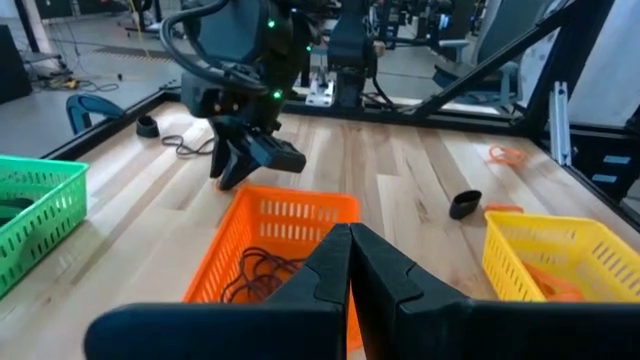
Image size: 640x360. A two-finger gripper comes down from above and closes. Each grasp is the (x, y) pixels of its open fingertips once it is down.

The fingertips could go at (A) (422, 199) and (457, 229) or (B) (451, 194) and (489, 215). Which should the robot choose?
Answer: B

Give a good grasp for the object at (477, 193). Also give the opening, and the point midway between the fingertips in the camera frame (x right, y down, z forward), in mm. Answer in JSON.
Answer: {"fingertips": [[439, 212], [487, 202]], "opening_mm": 77, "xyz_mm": [176, 30, 400]}

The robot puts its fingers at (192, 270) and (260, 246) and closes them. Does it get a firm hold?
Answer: Yes

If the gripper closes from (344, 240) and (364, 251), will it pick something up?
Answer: No

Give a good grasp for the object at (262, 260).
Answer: [[342, 246], [365, 245]]

